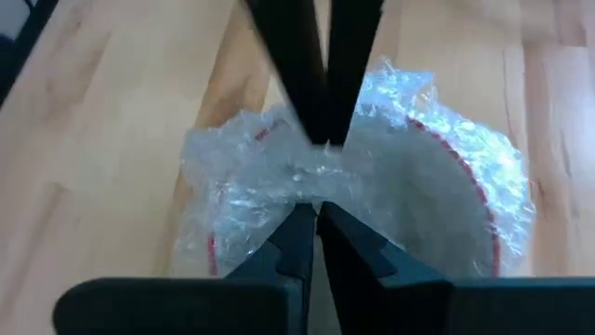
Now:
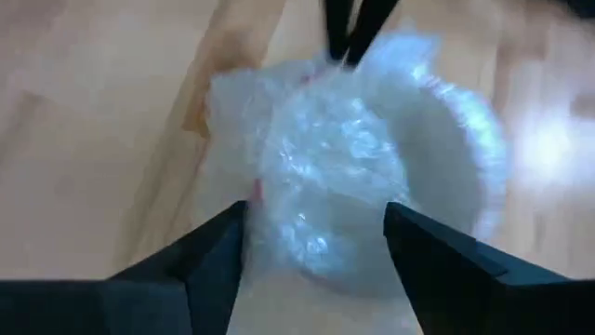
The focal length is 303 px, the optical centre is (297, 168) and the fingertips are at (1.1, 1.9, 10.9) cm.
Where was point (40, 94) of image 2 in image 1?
[62, 183]
